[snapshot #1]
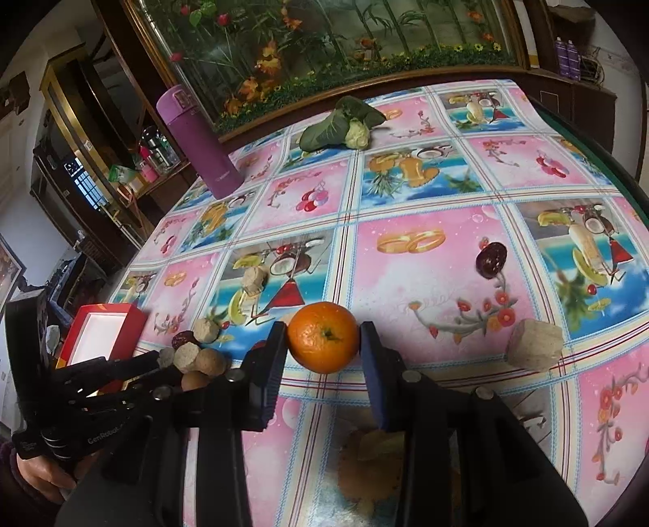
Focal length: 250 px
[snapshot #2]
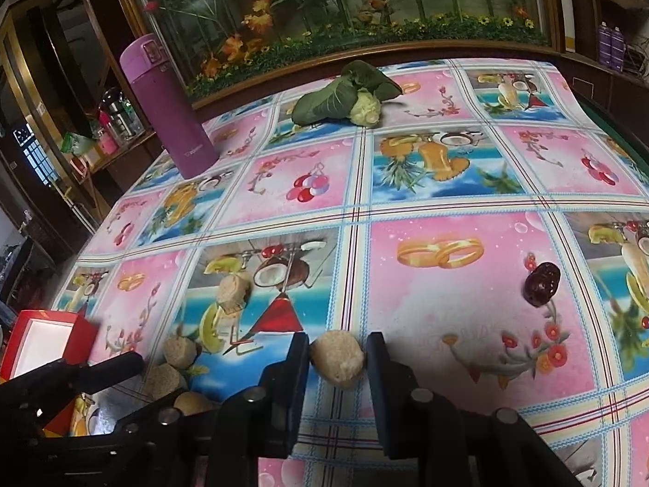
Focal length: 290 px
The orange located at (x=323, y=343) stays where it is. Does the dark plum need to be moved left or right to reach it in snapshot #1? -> Left.
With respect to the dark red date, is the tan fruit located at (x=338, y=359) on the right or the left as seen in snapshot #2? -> Left.
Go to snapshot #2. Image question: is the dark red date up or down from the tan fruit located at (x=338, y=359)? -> Up.
